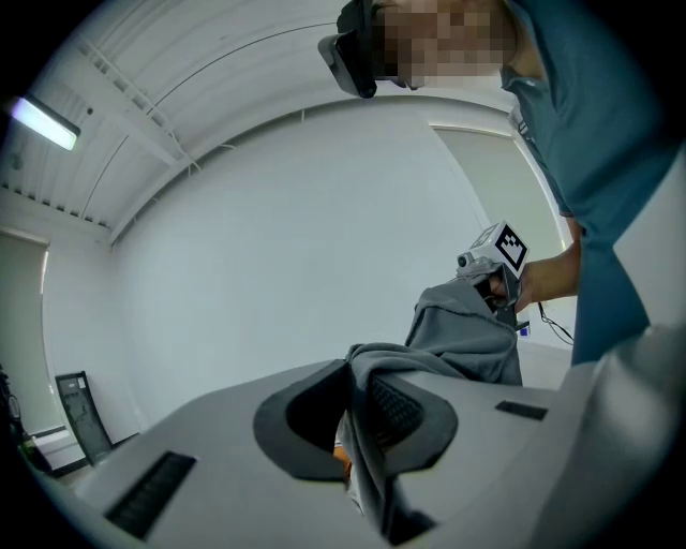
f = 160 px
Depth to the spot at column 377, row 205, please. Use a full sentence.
In this image, the depth of the spot at column 377, row 205 is roughly 84.2 cm.
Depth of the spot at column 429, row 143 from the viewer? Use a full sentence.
The distance between the lens and the spot at column 429, row 143 is 86.6 cm.
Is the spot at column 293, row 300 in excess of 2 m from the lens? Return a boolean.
False
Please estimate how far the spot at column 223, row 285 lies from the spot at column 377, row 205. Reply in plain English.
Straight-line distance, the spot at column 223, row 285 to the spot at column 377, row 205: 103.5 cm.
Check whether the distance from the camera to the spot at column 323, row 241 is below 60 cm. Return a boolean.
False
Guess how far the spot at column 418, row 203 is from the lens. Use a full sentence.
From the lens, the spot at column 418, row 203 is about 82.4 cm away.
